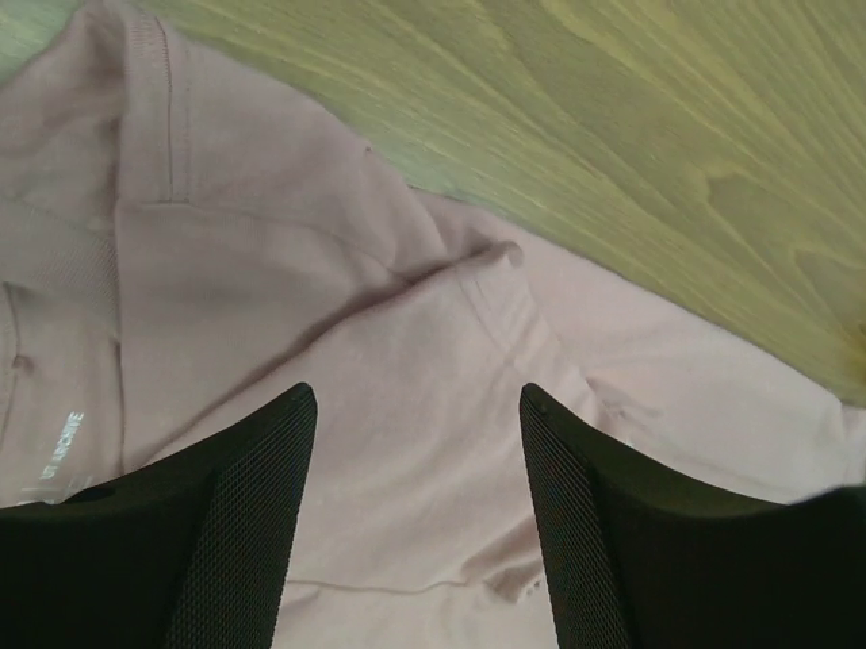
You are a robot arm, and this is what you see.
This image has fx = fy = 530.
the pink cloth near column 211, row 249 approach depth from the gripper tips: 0.053 m
the pink cloth near column 211, row 249 horizontal side vs hand: Left
